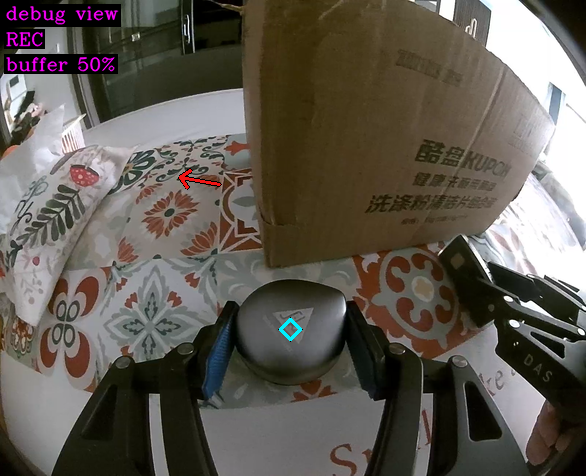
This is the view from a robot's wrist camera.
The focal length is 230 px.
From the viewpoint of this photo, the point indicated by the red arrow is 7.9 inches away.
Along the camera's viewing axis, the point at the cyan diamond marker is 3.7 inches out.
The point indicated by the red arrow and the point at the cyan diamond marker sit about 7.4 inches from each other.
